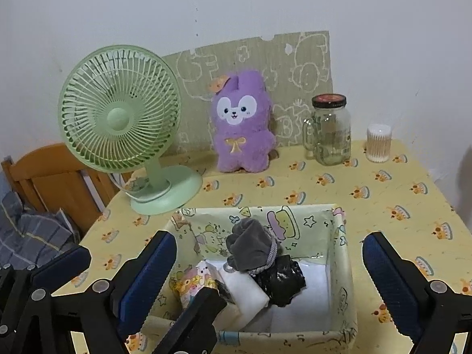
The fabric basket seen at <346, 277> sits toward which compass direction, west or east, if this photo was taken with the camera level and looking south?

West

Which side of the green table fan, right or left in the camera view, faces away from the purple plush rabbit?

Left

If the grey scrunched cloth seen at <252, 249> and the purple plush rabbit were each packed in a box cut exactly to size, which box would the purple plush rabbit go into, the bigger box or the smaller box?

The bigger box

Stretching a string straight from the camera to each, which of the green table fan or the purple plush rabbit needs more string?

The purple plush rabbit

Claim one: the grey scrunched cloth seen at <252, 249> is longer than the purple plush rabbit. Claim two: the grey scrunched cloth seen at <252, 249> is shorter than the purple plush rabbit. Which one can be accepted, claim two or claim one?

Claim two

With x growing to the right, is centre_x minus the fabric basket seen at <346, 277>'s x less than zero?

Yes

